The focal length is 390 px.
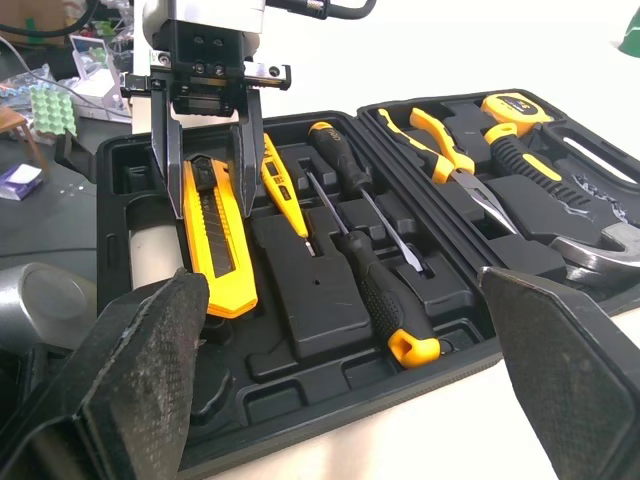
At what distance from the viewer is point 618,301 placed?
19.5 cm

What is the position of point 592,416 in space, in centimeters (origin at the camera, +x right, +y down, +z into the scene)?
(4.3, 2.7, 6.1)

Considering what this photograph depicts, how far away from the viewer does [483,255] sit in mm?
218

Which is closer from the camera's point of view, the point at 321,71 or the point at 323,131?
the point at 323,131

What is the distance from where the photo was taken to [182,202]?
8.24 inches

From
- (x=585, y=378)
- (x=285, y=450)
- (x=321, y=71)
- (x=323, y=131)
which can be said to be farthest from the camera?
(x=321, y=71)

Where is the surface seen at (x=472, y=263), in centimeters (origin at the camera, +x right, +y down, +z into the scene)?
(8.3, 1.2, 21.3)

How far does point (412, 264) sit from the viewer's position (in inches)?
8.52

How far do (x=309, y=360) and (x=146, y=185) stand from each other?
0.535 ft

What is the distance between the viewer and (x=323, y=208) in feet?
0.804

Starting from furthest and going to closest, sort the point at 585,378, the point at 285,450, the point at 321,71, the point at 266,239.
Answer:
1. the point at 321,71
2. the point at 266,239
3. the point at 285,450
4. the point at 585,378

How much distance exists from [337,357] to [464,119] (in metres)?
0.243

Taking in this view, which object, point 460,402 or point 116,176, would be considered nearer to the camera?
point 460,402

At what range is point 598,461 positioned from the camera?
0.198 ft

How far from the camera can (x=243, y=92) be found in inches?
8.47

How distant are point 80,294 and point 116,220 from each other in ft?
0.768

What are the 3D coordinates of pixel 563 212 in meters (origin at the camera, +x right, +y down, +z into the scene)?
(0.156, -0.019, 0.249)

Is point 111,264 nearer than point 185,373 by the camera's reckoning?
No

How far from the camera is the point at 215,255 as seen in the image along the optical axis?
7.49 inches

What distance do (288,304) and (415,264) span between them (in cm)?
7.5

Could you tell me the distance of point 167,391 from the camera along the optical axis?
7.0 centimetres

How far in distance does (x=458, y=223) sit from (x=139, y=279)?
0.185 metres

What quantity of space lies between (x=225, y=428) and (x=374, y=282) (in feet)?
0.316
